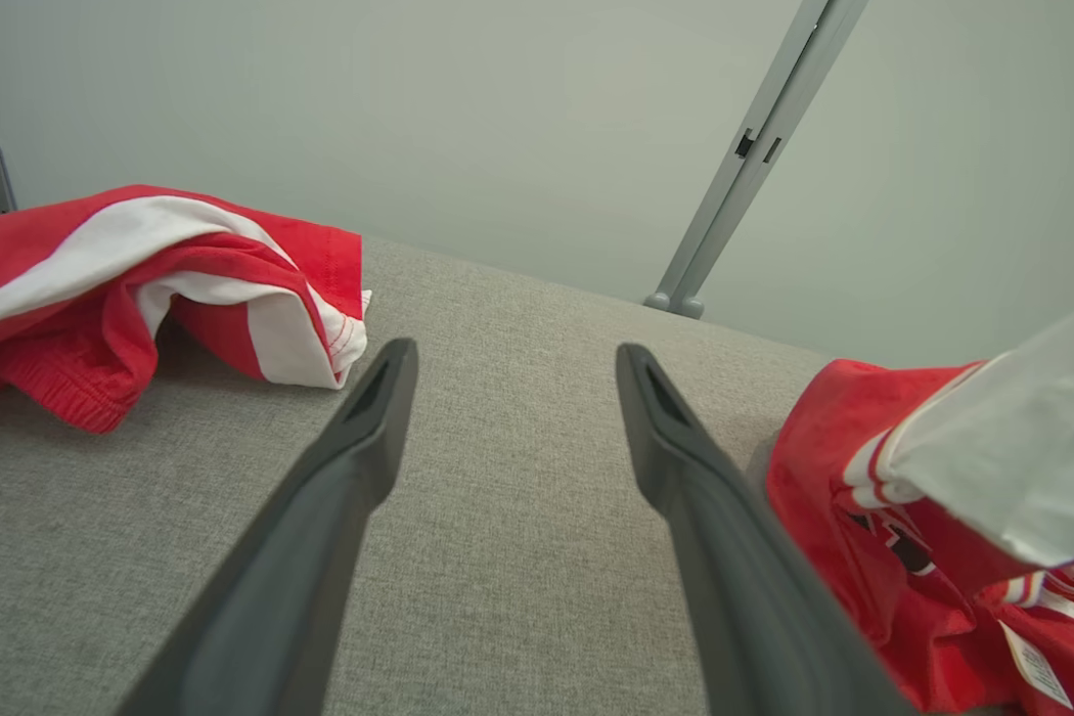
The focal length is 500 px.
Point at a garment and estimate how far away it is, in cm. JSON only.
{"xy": [26, 305], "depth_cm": 16.5}
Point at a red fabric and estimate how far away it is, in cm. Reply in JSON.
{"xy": [72, 351], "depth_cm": 19.6}
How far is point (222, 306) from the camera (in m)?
0.220
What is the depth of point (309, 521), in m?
0.070
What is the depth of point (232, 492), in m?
0.209
